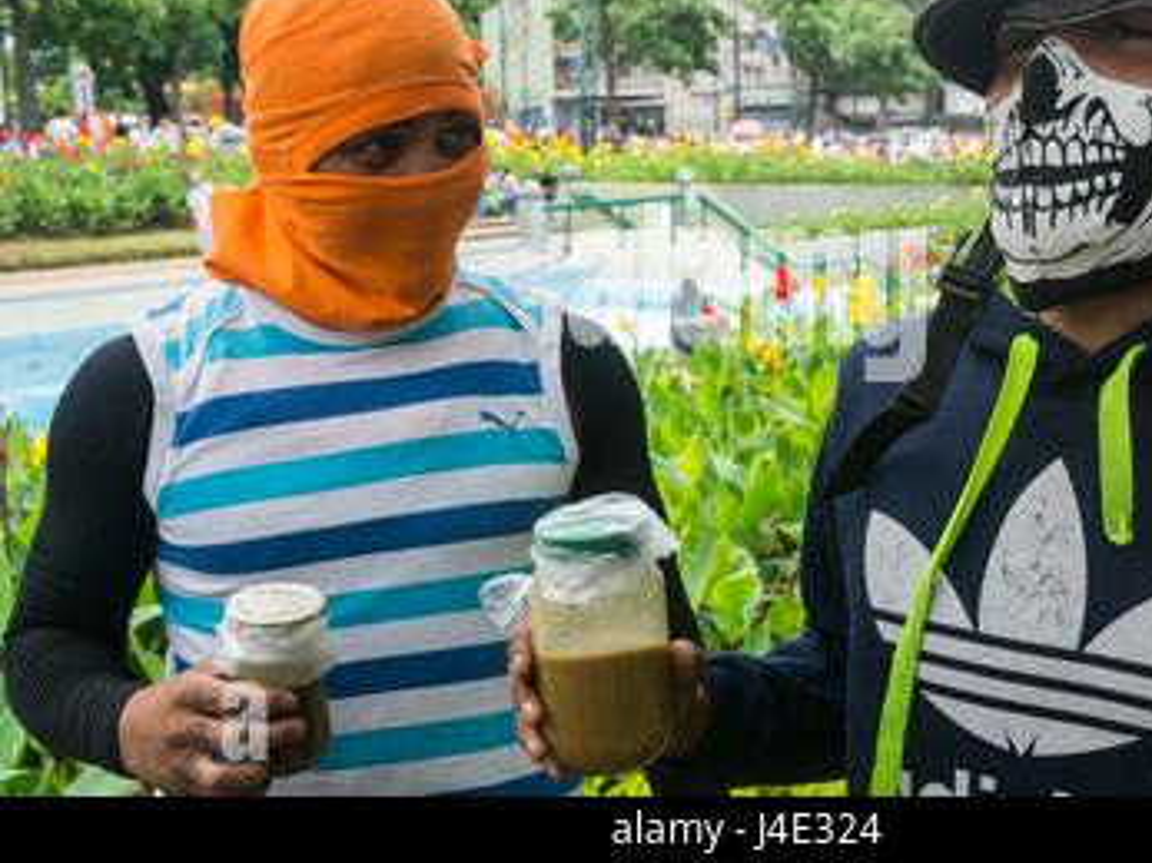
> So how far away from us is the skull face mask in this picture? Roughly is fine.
5 ft
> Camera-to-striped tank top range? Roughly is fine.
6 ft
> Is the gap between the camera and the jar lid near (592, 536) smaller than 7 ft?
Yes
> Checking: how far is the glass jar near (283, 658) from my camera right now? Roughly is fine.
5 ft
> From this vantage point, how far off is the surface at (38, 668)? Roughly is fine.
6 ft
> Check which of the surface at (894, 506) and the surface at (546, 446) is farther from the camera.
The surface at (546, 446)
